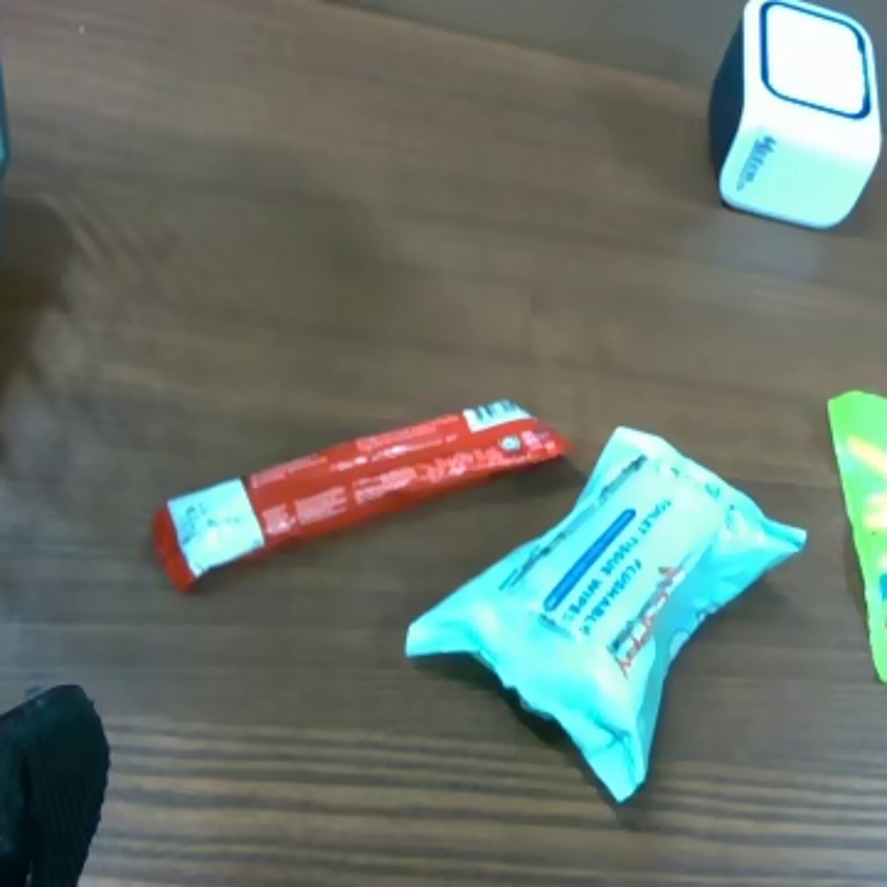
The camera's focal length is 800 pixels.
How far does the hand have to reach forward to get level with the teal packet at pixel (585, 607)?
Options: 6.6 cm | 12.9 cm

12.9 cm

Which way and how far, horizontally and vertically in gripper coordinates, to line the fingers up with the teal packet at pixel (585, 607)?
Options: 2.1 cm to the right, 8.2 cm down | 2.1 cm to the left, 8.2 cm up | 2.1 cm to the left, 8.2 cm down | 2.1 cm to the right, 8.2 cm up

2.1 cm to the right, 8.2 cm down

